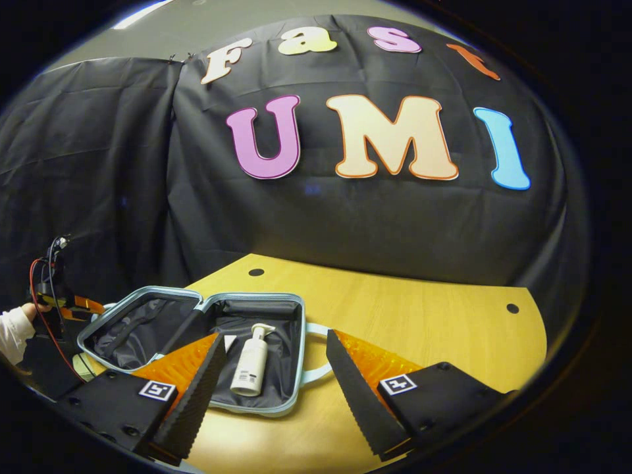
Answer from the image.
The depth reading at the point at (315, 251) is 74.7 cm.
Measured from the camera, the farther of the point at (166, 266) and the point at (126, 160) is the point at (166, 266).
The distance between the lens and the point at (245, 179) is 73.5 cm.
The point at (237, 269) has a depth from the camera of 76.3 cm.
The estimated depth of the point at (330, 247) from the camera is 72.3 cm.
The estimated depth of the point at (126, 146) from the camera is 57.5 cm.
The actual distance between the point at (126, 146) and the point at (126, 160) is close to 8.4 cm.
